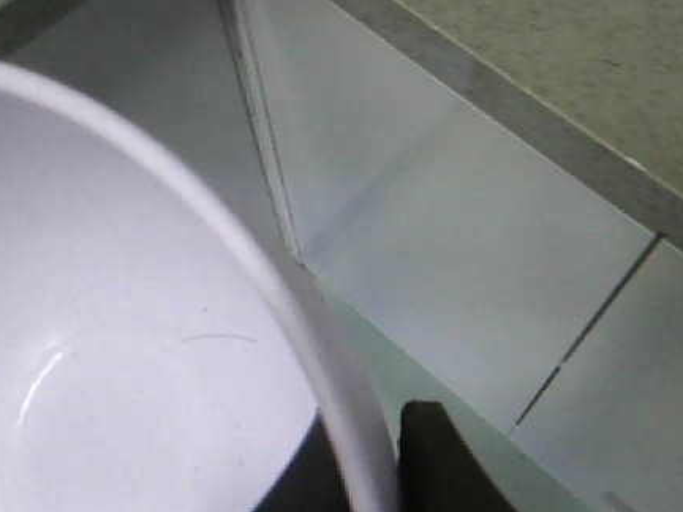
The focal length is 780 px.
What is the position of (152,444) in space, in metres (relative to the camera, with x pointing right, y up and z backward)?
(-0.037, -0.038, -0.159)

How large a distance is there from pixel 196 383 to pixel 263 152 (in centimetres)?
63.0

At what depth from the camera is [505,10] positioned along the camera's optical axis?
50.5 centimetres

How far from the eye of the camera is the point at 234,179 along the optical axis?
86.7 centimetres

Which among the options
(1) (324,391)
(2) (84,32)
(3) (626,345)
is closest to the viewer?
(1) (324,391)

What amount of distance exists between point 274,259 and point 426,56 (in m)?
0.429

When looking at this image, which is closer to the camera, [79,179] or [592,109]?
[79,179]

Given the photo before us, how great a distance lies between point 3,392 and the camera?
16.7cm

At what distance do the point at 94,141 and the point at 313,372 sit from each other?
0.059 m

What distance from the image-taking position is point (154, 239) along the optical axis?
14.3cm

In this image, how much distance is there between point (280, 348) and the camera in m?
0.140

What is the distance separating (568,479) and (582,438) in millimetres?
120

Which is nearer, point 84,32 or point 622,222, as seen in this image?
point 622,222

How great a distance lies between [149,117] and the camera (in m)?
0.752

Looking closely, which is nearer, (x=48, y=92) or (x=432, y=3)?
(x=48, y=92)

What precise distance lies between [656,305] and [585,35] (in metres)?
0.176

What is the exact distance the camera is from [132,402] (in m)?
0.160

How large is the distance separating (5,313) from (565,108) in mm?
363

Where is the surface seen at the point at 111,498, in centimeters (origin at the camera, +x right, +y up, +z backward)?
(-4.6, -4.9, -16.1)

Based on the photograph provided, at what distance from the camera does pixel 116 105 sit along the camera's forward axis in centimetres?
69.6

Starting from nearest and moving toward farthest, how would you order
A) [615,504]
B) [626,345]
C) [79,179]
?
1. [79,179]
2. [626,345]
3. [615,504]

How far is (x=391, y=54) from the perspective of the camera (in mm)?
512

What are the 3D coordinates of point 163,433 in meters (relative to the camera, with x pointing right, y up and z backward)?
(-0.035, -0.035, -0.158)
